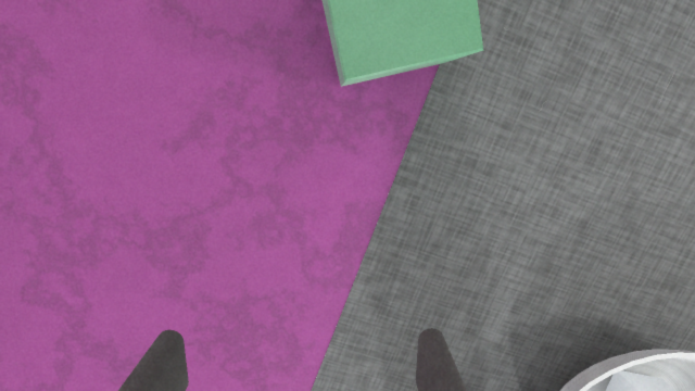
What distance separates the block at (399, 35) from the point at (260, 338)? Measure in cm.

18.5 centimeters

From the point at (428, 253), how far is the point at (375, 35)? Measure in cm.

12.8 centimeters

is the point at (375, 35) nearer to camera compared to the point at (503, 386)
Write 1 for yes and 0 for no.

1

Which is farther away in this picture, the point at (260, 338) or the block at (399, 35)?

the point at (260, 338)

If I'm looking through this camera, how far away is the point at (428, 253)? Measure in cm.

22.4 centimeters

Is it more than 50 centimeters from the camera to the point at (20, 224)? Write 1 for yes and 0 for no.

0

